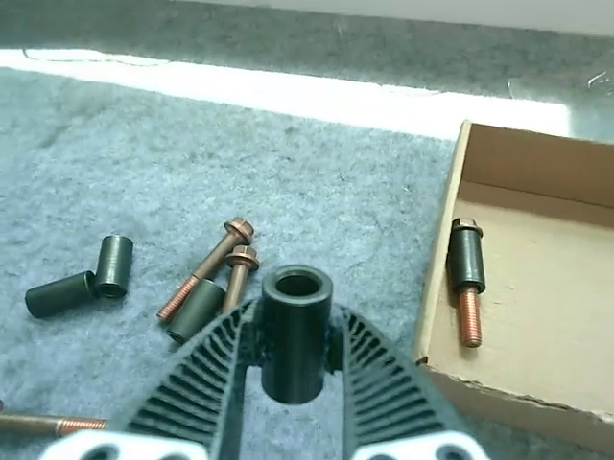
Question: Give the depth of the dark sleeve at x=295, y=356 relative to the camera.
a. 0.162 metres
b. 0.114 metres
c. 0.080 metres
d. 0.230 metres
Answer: b.

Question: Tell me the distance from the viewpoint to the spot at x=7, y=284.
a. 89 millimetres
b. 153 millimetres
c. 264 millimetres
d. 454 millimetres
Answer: c.

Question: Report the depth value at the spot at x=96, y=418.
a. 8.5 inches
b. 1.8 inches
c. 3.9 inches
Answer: a.

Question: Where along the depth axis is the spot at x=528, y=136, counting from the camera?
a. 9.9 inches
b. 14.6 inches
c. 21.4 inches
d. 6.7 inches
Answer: a.

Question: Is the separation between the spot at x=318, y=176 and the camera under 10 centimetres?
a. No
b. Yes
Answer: a.

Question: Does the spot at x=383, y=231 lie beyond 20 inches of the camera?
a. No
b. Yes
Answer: a.

